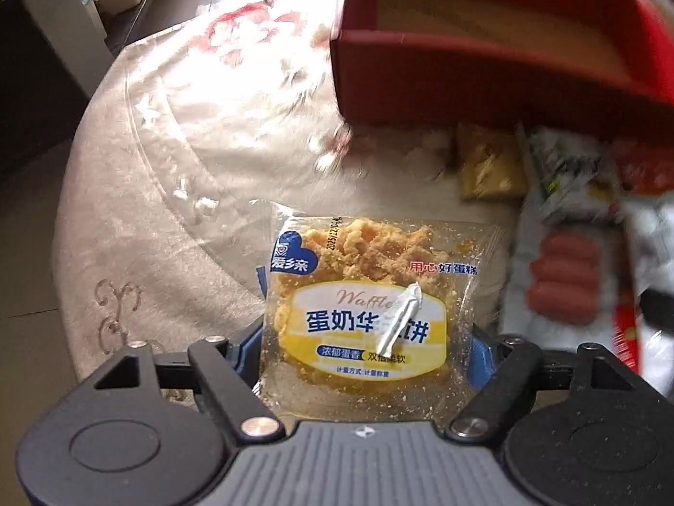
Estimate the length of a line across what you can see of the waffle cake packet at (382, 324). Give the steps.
Real span ≈ 7.1 cm
Edge pixels: (265, 318), (471, 329)
Apparent span = √((471 - 265)² + (329 - 318)²) = 206 px
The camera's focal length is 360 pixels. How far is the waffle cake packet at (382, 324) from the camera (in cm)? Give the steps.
Depth = focal length × real span / apparent span = 360 × 7.1 / 206 = 12.4 cm
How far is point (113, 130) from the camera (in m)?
0.217
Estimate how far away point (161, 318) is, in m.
0.171
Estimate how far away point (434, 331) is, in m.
0.116
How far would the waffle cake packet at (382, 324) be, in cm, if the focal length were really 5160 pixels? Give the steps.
Depth = focal length × real span / apparent span = 5160 × 7.1 / 206 = 177.8 cm
